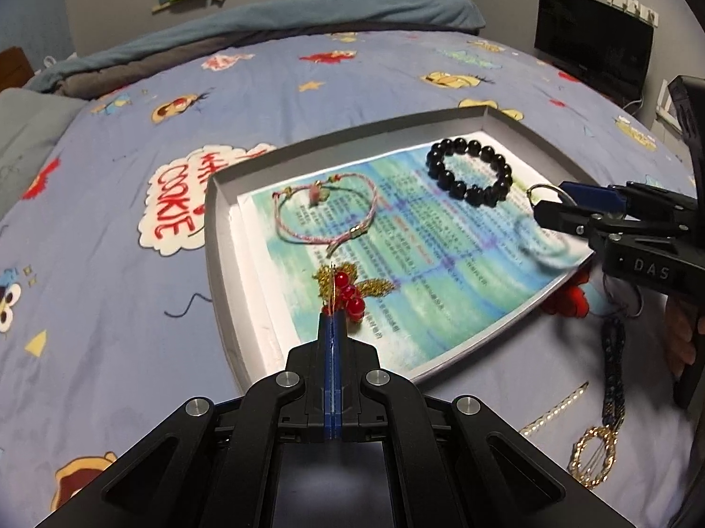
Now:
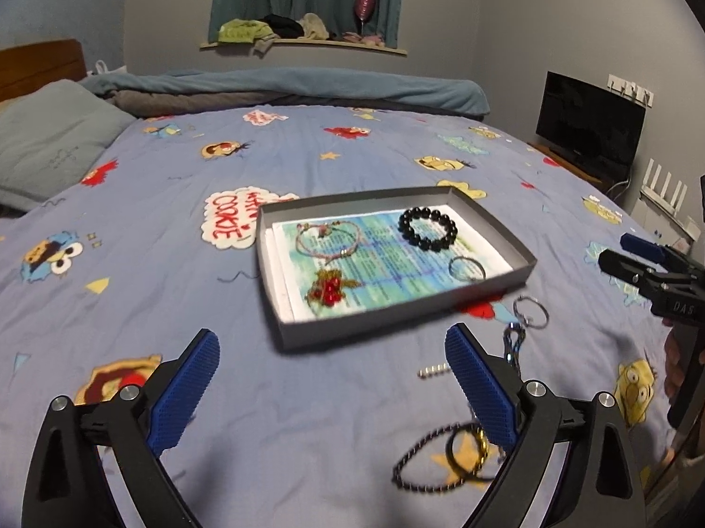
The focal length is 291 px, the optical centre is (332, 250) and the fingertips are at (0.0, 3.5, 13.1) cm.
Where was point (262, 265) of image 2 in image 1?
[221, 277]
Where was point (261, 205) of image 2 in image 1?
[217, 172]
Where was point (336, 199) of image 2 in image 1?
[328, 142]
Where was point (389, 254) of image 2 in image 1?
[426, 220]
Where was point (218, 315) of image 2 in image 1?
[172, 381]
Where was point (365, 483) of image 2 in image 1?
out of view
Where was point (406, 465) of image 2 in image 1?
out of view
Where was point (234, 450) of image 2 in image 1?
out of view
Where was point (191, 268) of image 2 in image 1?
[131, 300]
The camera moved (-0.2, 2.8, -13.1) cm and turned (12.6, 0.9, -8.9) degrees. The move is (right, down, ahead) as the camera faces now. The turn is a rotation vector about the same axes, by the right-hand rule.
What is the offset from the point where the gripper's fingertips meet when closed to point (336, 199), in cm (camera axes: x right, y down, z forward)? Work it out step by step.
In image 1: (328, 142)
Lens distortion: too large to triangulate
Depth by eye: about 37.7 cm
Right of the camera = (x - centre x) * depth / focal length = (336 - 332) * 37.7 / 291 = 0.5 cm
Down from the camera = (y - centre y) * depth / focal length = (199 - 250) * 37.7 / 291 = -6.6 cm
From the fingertips = (right, down, depth) - fingertips = (0.5, -6.6, 37.7) - (0.0, 3.5, 13.1) = (0.5, -10.1, 24.6) cm
Between the fingers? no
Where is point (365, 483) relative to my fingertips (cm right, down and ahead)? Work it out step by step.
In image 1: out of view, so can't triangulate
Depth by eye: about 14.0 cm
Right of the camera: about 2.1 cm
Down from the camera: about 14.9 cm
From the fingertips = (right, down, depth) - fingertips = (2.1, 14.9, 14.0) - (0.0, 3.5, 13.1) = (2.1, 11.4, 0.9) cm
Between the fingers? no
